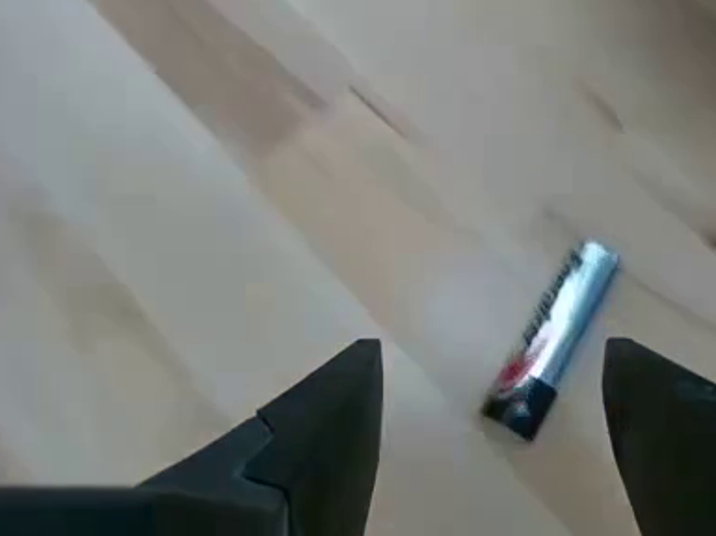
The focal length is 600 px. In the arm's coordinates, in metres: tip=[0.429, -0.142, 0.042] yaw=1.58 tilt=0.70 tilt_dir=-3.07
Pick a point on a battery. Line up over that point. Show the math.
Battery: at (521, 397)
Going straight down, the gripper lands at: (484, 394)
Offset right in the image: about 0.009 m
Offset up in the image: about -0.002 m
Image right, in the arm's axes = (cos(yaw), sin(yaw)) = (cos(1.58), sin(1.58)) = (-0.009, 1.000)
Image up, in the arm's axes = (-sin(yaw), cos(yaw)) = (-1.000, -0.009)
Move = offset right * image right + offset up * image up = 0.009 * (-0.009, 1.000) + (-0.002) * (-1.000, -0.009) = (0.002, 0.009) m
Goal = tip + move = (0.429, -0.142) + (0.002, 0.009) = (0.431, -0.133) m
Distance to move = sqrt(0.002^2 + 0.009^2) = 0.009 m
Lined up already (within 0.02 m)? 0.009 < 0.02, so yes
